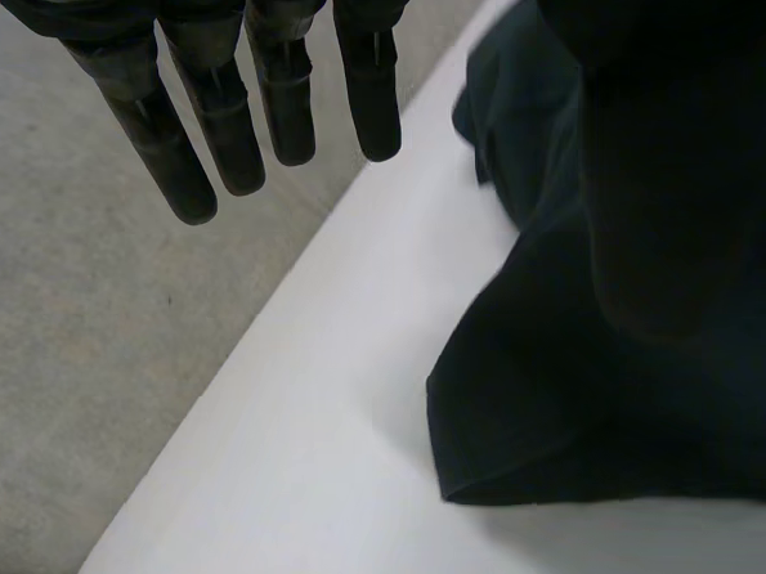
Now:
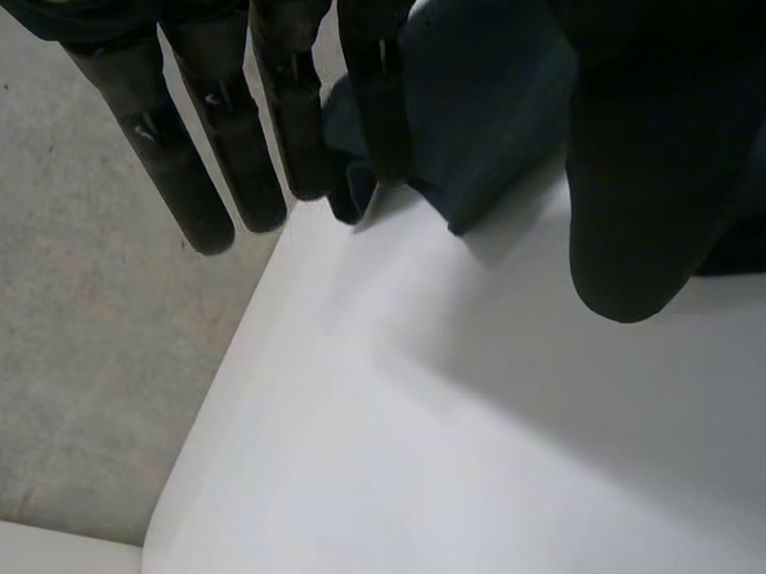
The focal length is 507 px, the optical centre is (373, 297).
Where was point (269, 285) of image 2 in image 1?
[247, 354]
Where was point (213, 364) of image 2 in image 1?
[175, 419]
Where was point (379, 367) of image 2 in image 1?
[352, 503]
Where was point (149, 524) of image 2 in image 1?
[78, 573]
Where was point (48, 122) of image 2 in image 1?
[62, 166]
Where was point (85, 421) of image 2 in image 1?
[35, 460]
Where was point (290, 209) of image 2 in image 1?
[278, 279]
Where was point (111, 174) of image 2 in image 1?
[113, 223]
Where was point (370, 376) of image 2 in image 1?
[342, 508]
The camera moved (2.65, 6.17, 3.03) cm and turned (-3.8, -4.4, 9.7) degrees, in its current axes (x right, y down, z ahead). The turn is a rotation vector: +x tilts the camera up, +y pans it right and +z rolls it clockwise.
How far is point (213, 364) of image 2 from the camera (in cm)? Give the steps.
Same point in image 1: (175, 419)
Lens distortion: small
Corrected for the turn = (175, 419) rotated by (3.8, 4.4, -9.7) degrees = (241, 409)
Parallax in y = 409 - 364 = 45 px
Pixels from centre = 409 - 297 = 112 px
Depth = (focal length * move down - pixels from centre * move ahead) / parallax = (507 * 6.17 - 112 * 3.03) / 45 = (3128.19 - 339.36) / 45 = 2788.83 / 45 = 62.0 cm
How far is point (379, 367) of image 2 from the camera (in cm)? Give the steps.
Same point in image 1: (352, 503)
Lens distortion: small
Corrected for the turn = (352, 503) rotated by (3.8, 4.4, -9.7) degrees = (422, 463)
Parallax in y = 463 - 367 = 96 px
Pixels from centre = 463 - 297 = 166 px
Depth = (focal length * move down - pixels from centre * move ahead) / parallax = (507 * 6.17 - 166 * 3.03) / 96 = (3128.19 - 502.98) / 96 = 2625.21 / 96 = 27.3 cm
